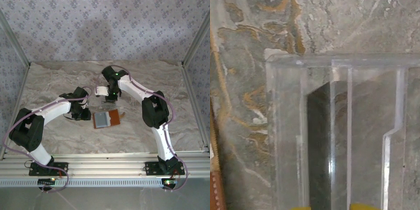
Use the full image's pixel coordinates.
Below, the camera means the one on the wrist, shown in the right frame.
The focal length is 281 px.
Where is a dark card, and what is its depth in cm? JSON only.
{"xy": [319, 153], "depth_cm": 15.1}
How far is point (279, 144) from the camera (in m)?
0.148
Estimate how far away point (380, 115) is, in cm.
15.0
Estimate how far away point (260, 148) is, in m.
0.147
